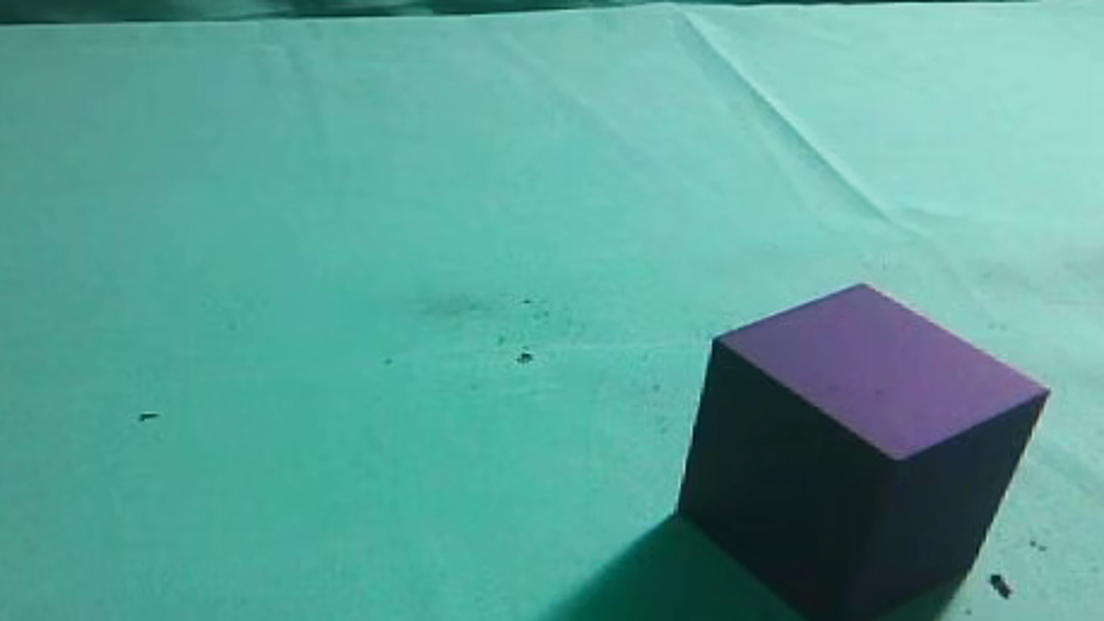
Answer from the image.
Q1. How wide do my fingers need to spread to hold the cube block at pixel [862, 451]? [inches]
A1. Something like 3.3 in.

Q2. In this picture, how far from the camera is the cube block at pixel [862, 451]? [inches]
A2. 10.9 in or so.

